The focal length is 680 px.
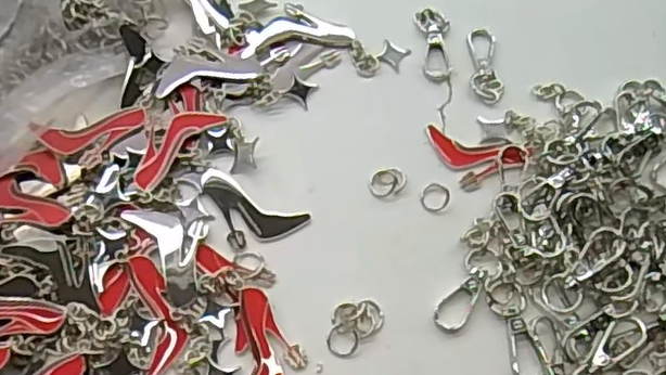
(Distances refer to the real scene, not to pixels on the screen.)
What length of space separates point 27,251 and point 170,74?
96mm

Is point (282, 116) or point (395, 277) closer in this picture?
point (395, 277)

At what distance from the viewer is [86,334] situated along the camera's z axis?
0.825 ft

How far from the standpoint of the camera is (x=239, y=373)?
25.5 centimetres

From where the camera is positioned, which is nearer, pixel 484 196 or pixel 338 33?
pixel 484 196

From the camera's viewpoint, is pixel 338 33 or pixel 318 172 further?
pixel 338 33

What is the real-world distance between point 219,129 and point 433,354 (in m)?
0.130

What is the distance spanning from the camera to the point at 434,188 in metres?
0.291

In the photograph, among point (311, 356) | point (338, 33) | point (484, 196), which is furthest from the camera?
point (338, 33)

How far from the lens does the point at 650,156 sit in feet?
0.972

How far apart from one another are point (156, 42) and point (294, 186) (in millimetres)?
98

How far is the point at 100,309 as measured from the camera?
0.256 m

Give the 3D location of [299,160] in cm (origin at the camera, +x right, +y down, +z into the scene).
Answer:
(-1.5, -1.2, 29.7)

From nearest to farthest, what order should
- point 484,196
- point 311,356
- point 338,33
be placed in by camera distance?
point 311,356
point 484,196
point 338,33

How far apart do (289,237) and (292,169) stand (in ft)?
0.106

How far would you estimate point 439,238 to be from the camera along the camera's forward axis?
28.2 centimetres

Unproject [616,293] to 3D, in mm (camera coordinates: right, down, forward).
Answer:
(112, 42, 266)

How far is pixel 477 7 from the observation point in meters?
0.335

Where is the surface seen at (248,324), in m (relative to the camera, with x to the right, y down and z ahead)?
(-0.032, 0.053, 0.260)

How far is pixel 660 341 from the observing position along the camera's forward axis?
26.4cm

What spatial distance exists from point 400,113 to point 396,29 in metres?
0.046

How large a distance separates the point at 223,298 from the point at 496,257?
0.111m

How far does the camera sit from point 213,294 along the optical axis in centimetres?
26.4
